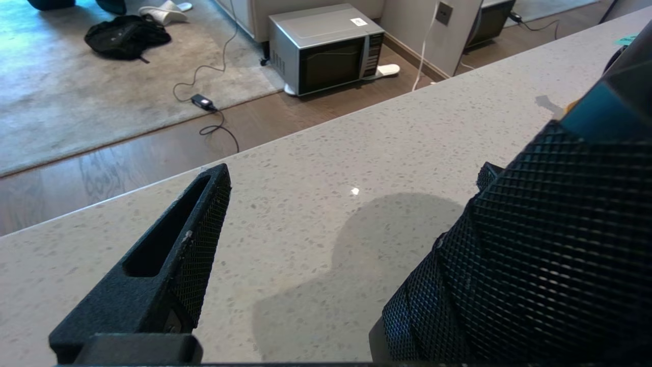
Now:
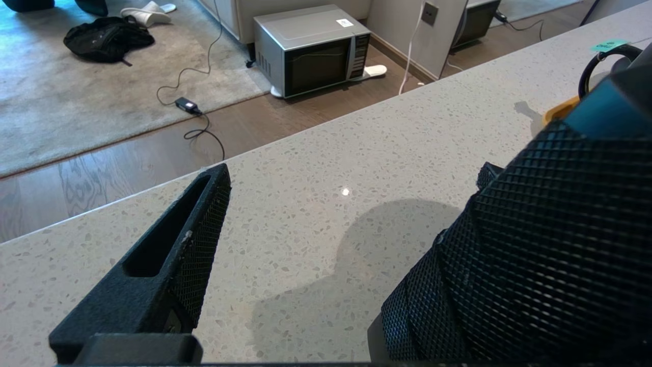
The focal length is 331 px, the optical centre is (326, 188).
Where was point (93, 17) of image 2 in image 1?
[113, 15]
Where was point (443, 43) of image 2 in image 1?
[457, 42]
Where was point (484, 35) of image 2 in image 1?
[498, 35]
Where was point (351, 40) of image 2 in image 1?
[365, 39]
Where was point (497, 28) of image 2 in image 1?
[512, 28]
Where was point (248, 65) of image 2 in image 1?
[263, 63]
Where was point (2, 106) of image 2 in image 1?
[26, 101]
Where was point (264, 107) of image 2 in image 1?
[277, 105]
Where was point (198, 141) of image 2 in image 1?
[213, 137]
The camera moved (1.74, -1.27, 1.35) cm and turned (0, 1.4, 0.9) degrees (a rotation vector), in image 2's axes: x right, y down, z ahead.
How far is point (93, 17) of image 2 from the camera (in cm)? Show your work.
Same point in image 1: (113, 15)
Lens distortion: small
Corrected for the turn = (113, 15) rotated by (0, -1.4, -0.9) degrees = (99, 16)
Disparity in x = 99 - 93 = 6 px, too small to triangulate
Depth by eye: about 191.8 cm
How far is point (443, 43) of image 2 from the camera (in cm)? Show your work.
Same point in image 1: (457, 42)
Lens distortion: small
Corrected for the turn = (457, 42) rotated by (0, -1.4, -0.9) degrees = (445, 41)
Disparity in x = 445 - 443 = 2 px, too small to triangulate
Depth by eye: about 163.3 cm
